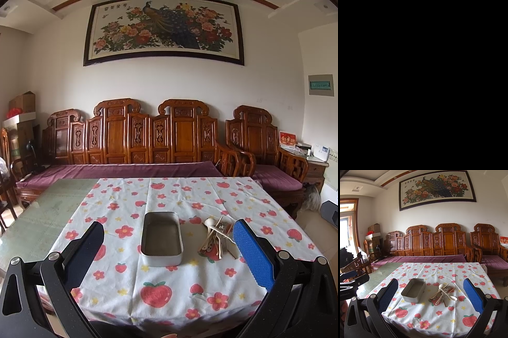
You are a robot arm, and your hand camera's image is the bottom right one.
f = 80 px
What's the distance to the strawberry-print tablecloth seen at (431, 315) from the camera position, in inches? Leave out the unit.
12.8
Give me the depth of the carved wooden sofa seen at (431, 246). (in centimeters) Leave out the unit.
164.4
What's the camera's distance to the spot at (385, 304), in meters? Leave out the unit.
0.068
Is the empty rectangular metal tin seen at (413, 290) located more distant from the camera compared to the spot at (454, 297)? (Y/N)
Y
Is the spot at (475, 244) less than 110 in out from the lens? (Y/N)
Y
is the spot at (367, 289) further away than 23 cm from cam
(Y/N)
Y
